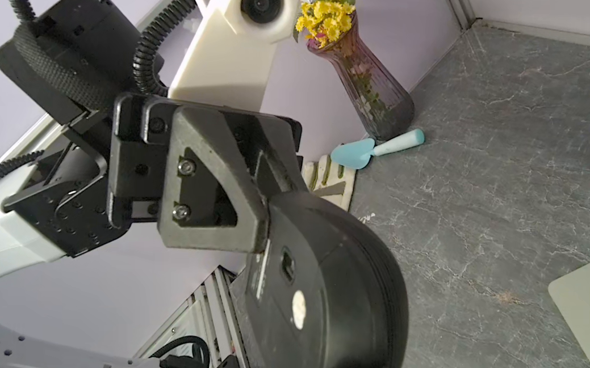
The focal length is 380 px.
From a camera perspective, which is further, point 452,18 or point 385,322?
point 452,18

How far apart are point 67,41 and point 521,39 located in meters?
0.658

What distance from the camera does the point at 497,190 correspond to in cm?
48.5

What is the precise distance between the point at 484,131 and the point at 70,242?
20.99 inches

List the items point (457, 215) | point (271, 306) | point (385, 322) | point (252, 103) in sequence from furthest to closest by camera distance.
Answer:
point (457, 215), point (252, 103), point (271, 306), point (385, 322)

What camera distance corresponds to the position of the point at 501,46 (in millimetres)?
633

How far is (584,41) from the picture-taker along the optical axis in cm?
52.0

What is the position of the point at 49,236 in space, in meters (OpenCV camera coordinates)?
(-0.154, 0.032, 0.275)

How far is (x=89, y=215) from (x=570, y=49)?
648 mm

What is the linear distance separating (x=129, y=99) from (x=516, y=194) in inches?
17.95

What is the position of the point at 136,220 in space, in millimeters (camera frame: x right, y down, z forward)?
(-78, 17, 209)

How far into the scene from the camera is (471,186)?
1.697ft

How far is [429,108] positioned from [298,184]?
22.32 inches

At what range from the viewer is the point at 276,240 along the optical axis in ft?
0.465

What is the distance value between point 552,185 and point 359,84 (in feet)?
1.118

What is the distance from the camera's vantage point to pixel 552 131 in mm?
475

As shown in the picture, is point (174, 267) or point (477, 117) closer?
point (477, 117)

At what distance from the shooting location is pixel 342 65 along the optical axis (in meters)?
0.632

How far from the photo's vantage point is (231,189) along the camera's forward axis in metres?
0.162

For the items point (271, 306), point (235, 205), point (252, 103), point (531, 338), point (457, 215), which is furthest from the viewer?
point (457, 215)

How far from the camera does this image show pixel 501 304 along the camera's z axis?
0.404 metres

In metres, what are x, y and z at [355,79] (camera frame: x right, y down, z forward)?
(0.108, -0.168, 0.646)
